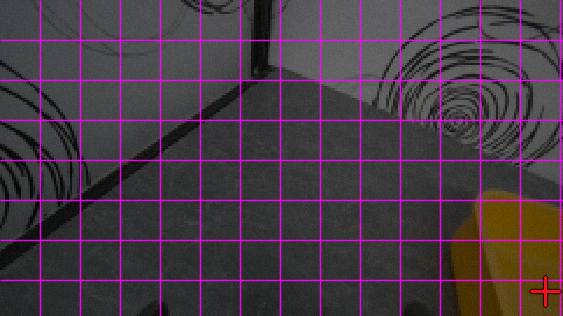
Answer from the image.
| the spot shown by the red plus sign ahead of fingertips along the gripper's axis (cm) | 12.4 |
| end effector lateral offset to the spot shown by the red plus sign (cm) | right by 28.8 |
